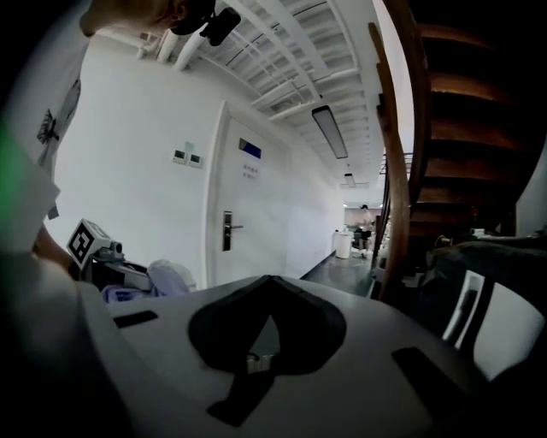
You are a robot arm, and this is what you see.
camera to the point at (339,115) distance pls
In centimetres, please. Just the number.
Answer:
139.7
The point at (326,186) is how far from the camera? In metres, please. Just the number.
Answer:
2.997
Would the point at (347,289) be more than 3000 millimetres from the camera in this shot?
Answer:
no
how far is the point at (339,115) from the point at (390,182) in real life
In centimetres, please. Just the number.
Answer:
117.5
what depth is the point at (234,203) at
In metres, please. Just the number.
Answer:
1.076
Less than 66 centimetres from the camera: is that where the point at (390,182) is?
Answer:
no
